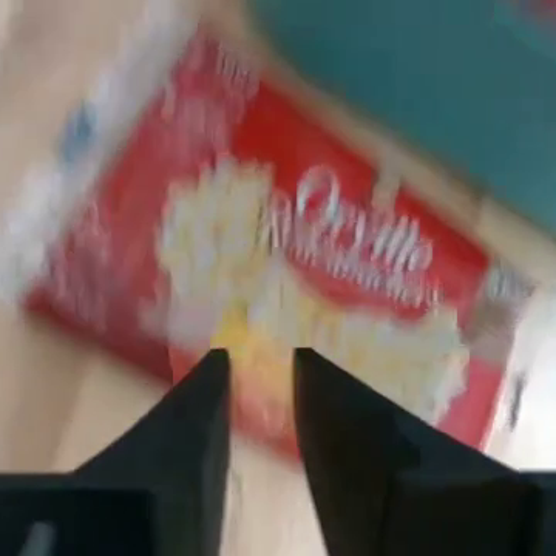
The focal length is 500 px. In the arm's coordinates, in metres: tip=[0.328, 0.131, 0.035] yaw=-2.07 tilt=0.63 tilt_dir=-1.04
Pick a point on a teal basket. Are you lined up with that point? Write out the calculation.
Teal basket: pixel (478, 76)
Spot straight below the gripper: (198, 366)
Offset right in the image ~ 0.070 m
Offset up in the image ~ 0.083 m
Image right, in the arm's axes = (cos(yaw), sin(yaw)) = (cos(-2.07), sin(-2.07)) = (-0.479, -0.878)
Image up, in the arm's axes = (-sin(yaw), cos(yaw)) = (0.878, -0.479)
Move = offset right * image right + offset up * image up = 0.070 * (-0.479, -0.878) + 0.083 * (0.878, -0.479) = (0.039, -0.101) m
Target = tip + move = (0.328, 0.131) + (0.039, -0.101) = (0.367, 0.030) m
Distance to move = sqrt(0.039**2 + (-0.101)**2) = 0.108 m
Lined up (within 0.02 m)? 0.108 >= 0.02, so no
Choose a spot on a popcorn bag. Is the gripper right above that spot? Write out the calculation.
Popcorn bag: pixel (220, 237)
Spot straight below the gripper: (198, 366)
Offset right in the image ~ 0.004 m
Offset up in the image ~ 0.040 m
Image right, in the arm's axes = (cos(yaw), sin(yaw)) = (cos(-2.07), sin(-2.07)) = (-0.479, -0.878)
Image up, in the arm's axes = (-sin(yaw), cos(yaw)) = (0.878, -0.479)
Move = offset right * image right + offset up * image up = 0.004 * (-0.479, -0.878) + 0.040 * (0.878, -0.479) = (0.033, -0.023) m
Target = tip + move = (0.328, 0.131) + (0.033, -0.023) = (0.361, 0.108) m
Distance to move = sqrt(0.033**2 + (-0.023)**2) = 0.040 m
Lined up (within 0.02 m)? 0.040 >= 0.02, so no
